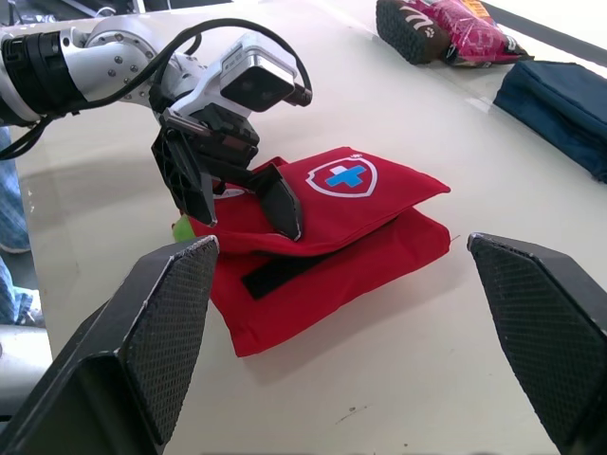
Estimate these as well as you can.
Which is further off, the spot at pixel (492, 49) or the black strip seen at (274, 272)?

the spot at pixel (492, 49)

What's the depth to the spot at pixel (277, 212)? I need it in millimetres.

approximately 295 millimetres

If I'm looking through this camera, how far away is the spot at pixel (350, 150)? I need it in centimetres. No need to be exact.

approximately 34 centimetres

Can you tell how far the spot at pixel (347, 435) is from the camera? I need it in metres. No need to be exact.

approximately 0.23 metres

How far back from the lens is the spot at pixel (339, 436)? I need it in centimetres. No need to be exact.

approximately 23 centimetres

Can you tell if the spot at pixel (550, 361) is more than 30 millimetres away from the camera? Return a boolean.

true

